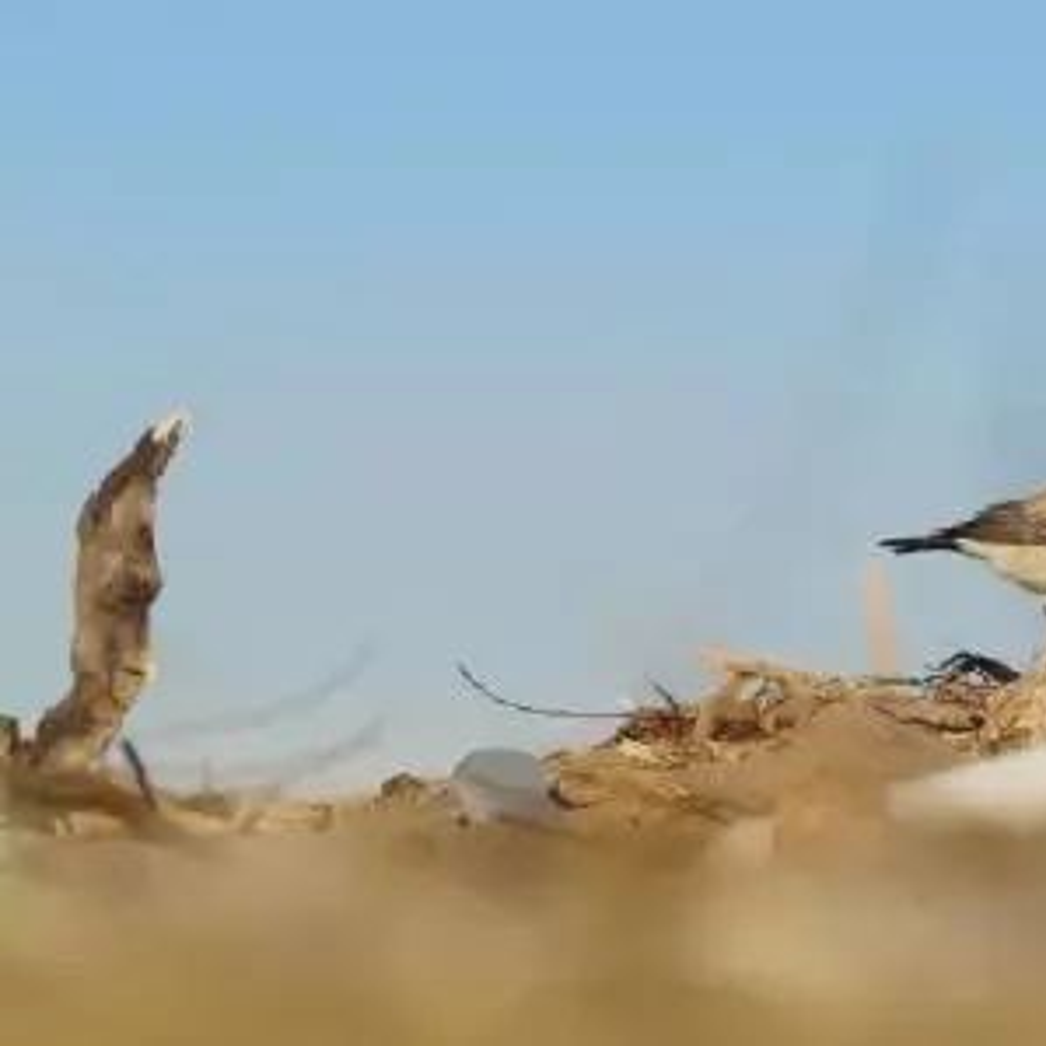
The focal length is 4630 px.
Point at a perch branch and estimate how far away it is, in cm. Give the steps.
Location: (110, 606)
Endpoints: (75, 767), (166, 418)
Size in pixels = √((166 - 75)² + (767 - 418)²) = 361 px
Physical size ≈ 17.0 cm
Depth = focal length × physical size / size in pixels = 4630 × 17.0 / 361 = 218.0 cm
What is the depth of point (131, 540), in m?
2.170
